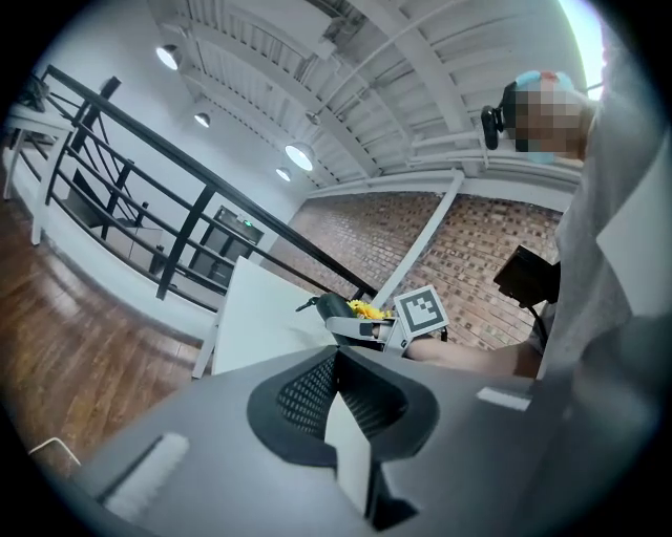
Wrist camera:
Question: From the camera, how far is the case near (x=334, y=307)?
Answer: The case near (x=334, y=307) sits about 28.5 centimeters away.

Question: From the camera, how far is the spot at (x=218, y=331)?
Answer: The spot at (x=218, y=331) sits about 23.2 centimeters away.

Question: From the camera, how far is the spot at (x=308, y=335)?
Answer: The spot at (x=308, y=335) sits about 42.5 centimeters away.

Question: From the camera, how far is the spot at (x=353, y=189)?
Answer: The spot at (x=353, y=189) sits about 323.8 centimeters away.

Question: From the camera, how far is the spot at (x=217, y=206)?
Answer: The spot at (x=217, y=206) sits about 446.7 centimeters away.

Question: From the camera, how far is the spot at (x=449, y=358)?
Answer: The spot at (x=449, y=358) sits about 17.6 centimeters away.

